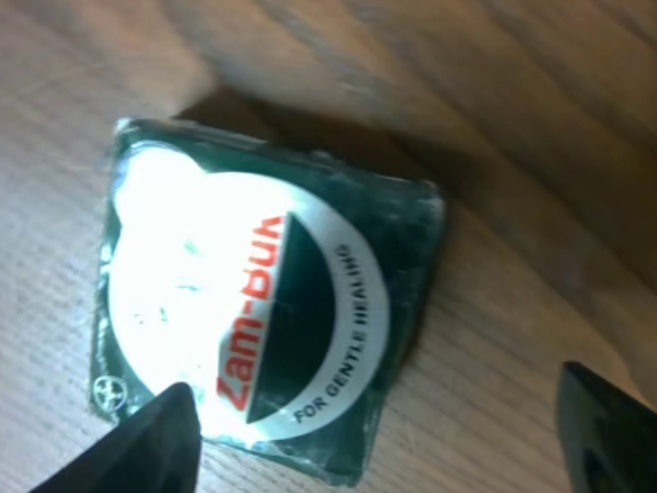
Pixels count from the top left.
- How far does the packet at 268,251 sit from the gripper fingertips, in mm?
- About 36 mm from the packet at 268,251.
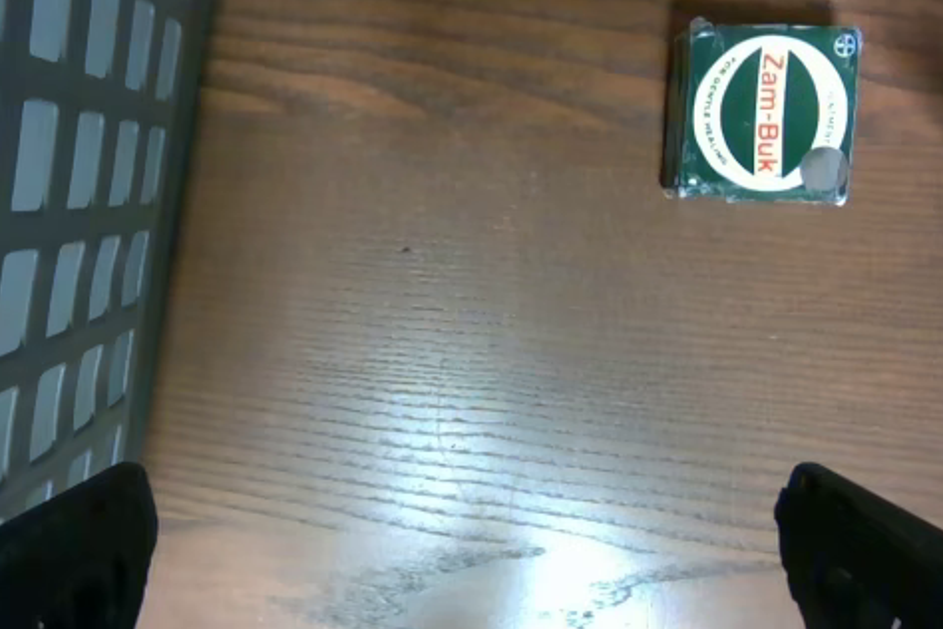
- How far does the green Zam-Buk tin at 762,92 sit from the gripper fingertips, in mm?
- About 202 mm from the green Zam-Buk tin at 762,92.
